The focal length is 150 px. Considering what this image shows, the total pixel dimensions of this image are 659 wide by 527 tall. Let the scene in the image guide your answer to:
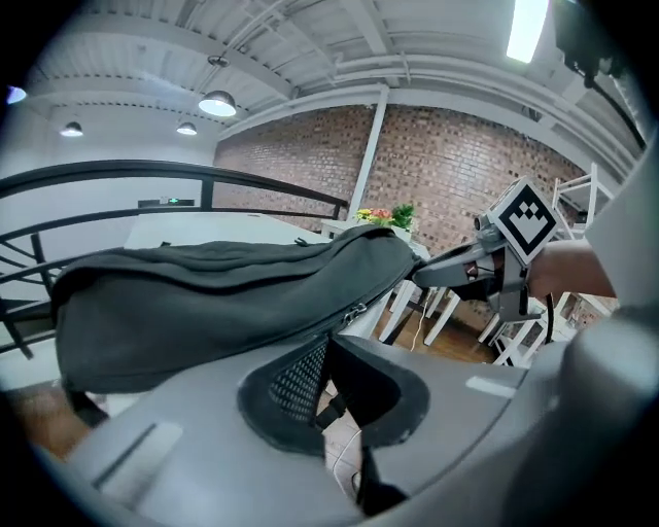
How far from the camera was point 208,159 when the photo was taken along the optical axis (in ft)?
13.214

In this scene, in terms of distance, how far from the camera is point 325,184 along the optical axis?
209.3cm

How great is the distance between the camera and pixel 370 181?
1745 millimetres

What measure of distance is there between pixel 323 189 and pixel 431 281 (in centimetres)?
221.8

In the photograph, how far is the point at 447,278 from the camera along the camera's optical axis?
0.171m

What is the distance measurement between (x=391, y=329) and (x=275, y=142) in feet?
11.528

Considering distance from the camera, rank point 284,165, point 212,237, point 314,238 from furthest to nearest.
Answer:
point 284,165, point 314,238, point 212,237

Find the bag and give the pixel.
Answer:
(216, 299)

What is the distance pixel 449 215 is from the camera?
1.357 meters

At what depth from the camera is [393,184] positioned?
1605mm

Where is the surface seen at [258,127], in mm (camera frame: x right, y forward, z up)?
(-1598, 2704, 3062)

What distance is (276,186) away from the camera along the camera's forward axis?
3.414 ft

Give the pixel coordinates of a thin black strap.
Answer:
(330, 416)

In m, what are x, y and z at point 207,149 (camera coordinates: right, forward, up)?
(-4.154, 3.806, 3.822)

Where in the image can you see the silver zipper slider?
(353, 312)

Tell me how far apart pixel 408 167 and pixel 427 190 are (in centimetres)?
34.8

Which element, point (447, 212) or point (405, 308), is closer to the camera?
point (447, 212)

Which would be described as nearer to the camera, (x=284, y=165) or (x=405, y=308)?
(x=405, y=308)

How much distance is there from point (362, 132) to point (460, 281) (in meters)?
2.279

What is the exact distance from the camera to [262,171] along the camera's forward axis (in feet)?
9.250
